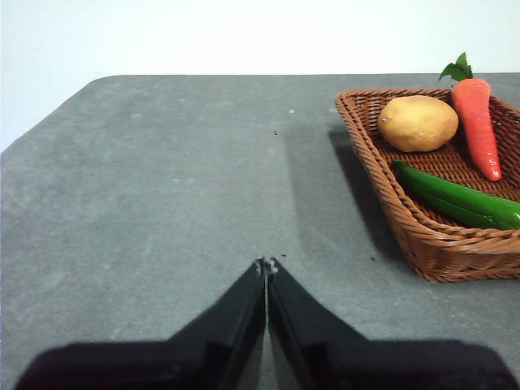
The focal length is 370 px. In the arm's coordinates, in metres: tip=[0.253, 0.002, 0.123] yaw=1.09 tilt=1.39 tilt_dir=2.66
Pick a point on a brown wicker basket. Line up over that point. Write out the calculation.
Brown wicker basket: pixel (406, 214)
Where the gripper would land: below the picture
Offset right in the picture ≈ 0.096 m
Offset up in the picture ≈ 0.111 m
Picture right, in the arm's axes = (cos(yaw), sin(yaw)) = (cos(1.09), sin(1.09)) = (0.462, 0.887)
Picture up, in the arm's axes = (-sin(yaw), cos(yaw)) = (-0.887, 0.462)
Move = offset right × picture right + offset up × picture up = 0.096 × (0.462, 0.887) + 0.111 × (-0.887, 0.462) = (-0.054, 0.136) m
Goal = tip + move = (0.253, 0.002) + (-0.054, 0.136) = (0.199, 0.138) m
Distance to move = √((-0.054)² + 0.136²) = 0.146 m
Lined up already (within 0.02 m)? 0.146 ≥ 0.02, so no
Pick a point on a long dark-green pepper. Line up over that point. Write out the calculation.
Long dark-green pepper: pixel (459, 197)
Where the gripper would land: below the picture
Offset right in the picture ≈ 0.162 m
Offset up in the picture ≈ 0.166 m
Picture right, in the arm's axes = (cos(yaw), sin(yaw)) = (cos(1.09), sin(1.09)) = (0.462, 0.887)
Picture up, in the arm's axes = (-sin(yaw), cos(yaw)) = (-0.887, 0.462)
Move = offset right × picture right + offset up × picture up = 0.162 × (0.462, 0.887) + 0.166 × (-0.887, 0.462) = (-0.072, 0.220) m
Goal = tip + move = (0.253, 0.002) + (-0.072, 0.220) = (0.181, 0.222) m
Distance to move = √((-0.072)² + 0.220²) = 0.231 m
Lined up already (within 0.02 m)? 0.231 ≥ 0.02, so no
